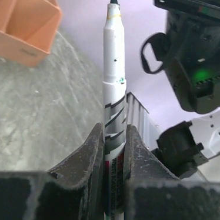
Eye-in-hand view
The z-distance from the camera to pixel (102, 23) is 654 millimeters.
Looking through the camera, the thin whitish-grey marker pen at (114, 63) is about 96 millimeters away.
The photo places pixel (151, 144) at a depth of 671 millimeters.
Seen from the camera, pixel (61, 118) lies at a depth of 428 millimeters.
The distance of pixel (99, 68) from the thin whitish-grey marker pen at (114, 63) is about 579 millimeters.
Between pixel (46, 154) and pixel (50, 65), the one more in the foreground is pixel (46, 154).
